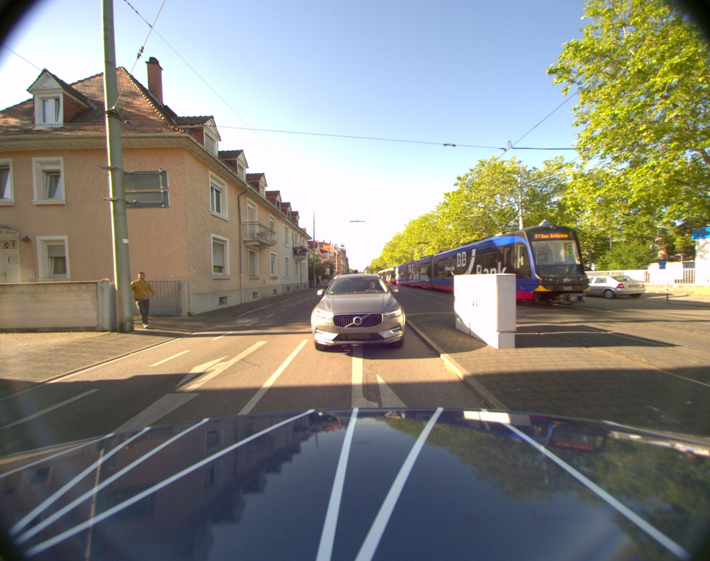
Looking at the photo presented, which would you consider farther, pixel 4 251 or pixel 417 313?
pixel 4 251

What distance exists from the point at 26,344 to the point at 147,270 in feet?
15.1

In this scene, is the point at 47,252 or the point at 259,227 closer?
the point at 47,252

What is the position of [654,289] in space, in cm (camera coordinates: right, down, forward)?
(1958, 40, 1637)

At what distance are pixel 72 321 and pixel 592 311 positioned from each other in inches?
690

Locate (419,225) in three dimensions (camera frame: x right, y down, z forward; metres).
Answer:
(11.68, -10.61, 45.96)

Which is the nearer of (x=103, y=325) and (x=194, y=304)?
(x=103, y=325)

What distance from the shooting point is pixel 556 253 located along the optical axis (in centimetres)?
1136

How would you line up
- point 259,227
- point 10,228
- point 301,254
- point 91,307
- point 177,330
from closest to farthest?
point 91,307
point 177,330
point 10,228
point 259,227
point 301,254

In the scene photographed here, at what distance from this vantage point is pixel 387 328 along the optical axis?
15.3ft

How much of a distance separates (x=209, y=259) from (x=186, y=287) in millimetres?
2145

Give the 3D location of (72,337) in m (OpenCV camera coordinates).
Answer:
(-8.12, 1.55, 7.15)

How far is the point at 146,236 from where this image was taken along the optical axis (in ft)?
34.6

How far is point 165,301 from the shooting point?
10550 millimetres

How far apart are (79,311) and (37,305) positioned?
4.01ft

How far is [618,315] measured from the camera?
344 inches

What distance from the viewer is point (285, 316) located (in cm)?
1169

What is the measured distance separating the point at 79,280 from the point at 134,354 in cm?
812

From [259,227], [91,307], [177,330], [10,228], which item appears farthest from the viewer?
[259,227]

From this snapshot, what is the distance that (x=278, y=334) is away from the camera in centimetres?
784

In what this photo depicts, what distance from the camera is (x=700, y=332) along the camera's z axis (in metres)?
6.01

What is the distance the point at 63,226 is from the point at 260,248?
9.35 meters

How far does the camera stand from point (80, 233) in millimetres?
10548
